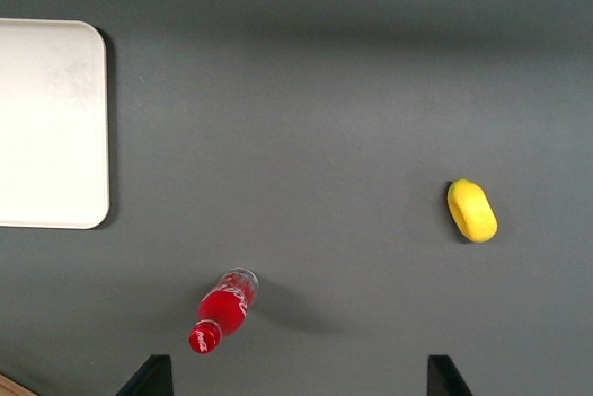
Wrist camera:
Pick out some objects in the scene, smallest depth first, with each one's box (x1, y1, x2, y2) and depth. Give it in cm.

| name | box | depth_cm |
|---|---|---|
| red soda bottle | [189, 269, 258, 353] | 47.7 |
| yellow toy | [448, 179, 497, 243] | 54.5 |

